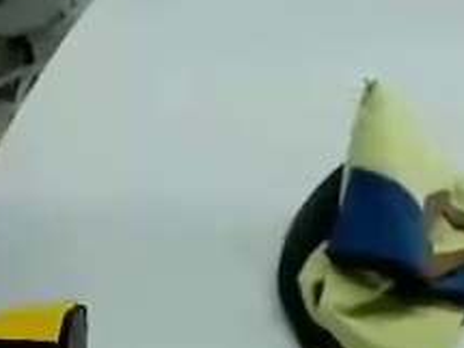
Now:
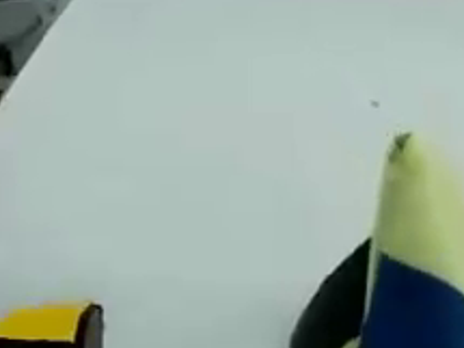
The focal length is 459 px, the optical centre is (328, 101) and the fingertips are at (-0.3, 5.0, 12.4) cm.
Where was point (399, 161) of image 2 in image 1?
[368, 103]
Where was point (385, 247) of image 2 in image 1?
[354, 162]
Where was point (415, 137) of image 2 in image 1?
[380, 83]
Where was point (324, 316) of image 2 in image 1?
[309, 219]
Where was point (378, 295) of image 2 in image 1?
[348, 196]
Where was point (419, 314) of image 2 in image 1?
[375, 203]
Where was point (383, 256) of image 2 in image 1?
[352, 169]
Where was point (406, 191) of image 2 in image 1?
[371, 121]
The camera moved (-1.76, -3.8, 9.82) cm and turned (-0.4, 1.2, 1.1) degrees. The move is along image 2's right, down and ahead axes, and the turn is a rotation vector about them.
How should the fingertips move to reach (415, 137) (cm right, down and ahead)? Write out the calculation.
In image 1: (380, 83)
Lens distortion: small
Corrected for the turn = (380, 83) rotated by (0.4, -1.2, -1.1) degrees = (370, 79)
Disparity in y = 79 - 137 = -58 px
Pixels from centre = 79 - 101 = -22 px
Depth = (focal length × move down - pixels from centre × move ahead) / disparity = (459 × (-3.8) - (-22) × 9.82) / (-58) = (-1744.2 - (-216.04)) / (-58) = -1528.16 / (-58) = 26.3 cm
Right of the camera = (x - centre x) × depth / focal length = (415 - 328) × 26.3 / 459 = 5.0 cm
Down from the camera = (y - centre y) × depth / focal length = (137 - 101) × 26.3 / 459 = 2.1 cm
Offset = (right, down, depth) - fingertips = (5.0, 2.1, 26.3) - (-0.3, 5.0, 12.4) = (5.3, -2.9, 13.9) cm
Would the fingertips close on that exact spot? no
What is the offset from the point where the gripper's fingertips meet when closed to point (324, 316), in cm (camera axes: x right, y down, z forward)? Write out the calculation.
In image 1: (309, 219)
Lens distortion: too large to triangulate
Depth by eye ≈ 24.9 cm
Right of the camera ≈ -0.2 cm
Down from the camera ≈ 12.6 cm
Offset = (right, down, depth) - fingertips = (-0.2, 12.6, 24.9) - (-0.3, 5.0, 12.4) = (0.1, 7.6, 12.5) cm
Would the fingertips close on that exact spot? no
